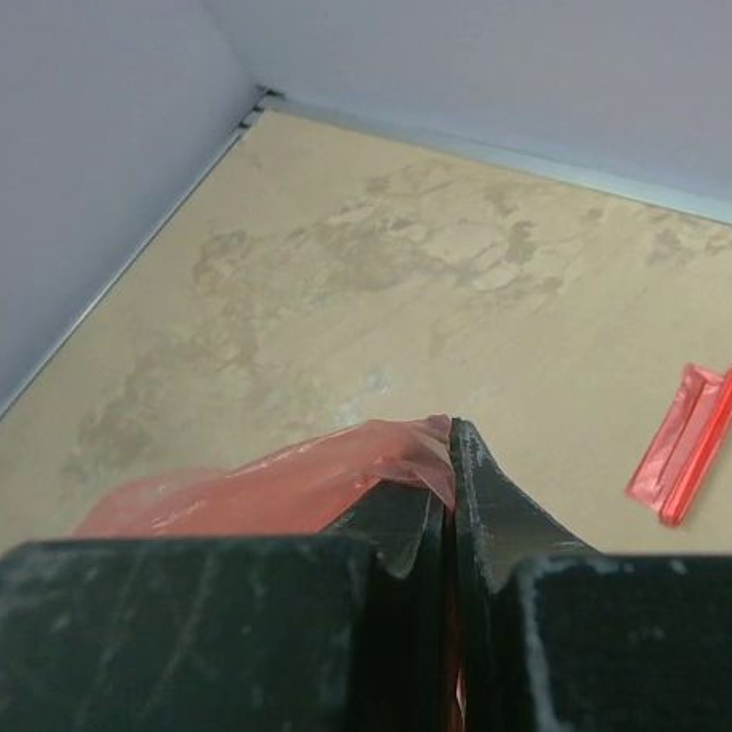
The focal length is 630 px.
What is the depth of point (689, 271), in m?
0.51
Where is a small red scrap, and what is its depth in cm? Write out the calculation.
Location: (670, 474)
Opposite edges: (651, 508), (719, 375)
Apparent span = √((719 − 651)² + (508 − 375)²) = 149 px
Real span ≈ 11.0 cm
Distance from the camera = focal length × real span / apparent span = 630 × 11.0 / 149 = 46.5 cm
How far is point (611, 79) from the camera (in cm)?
50.8
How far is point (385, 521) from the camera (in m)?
0.09
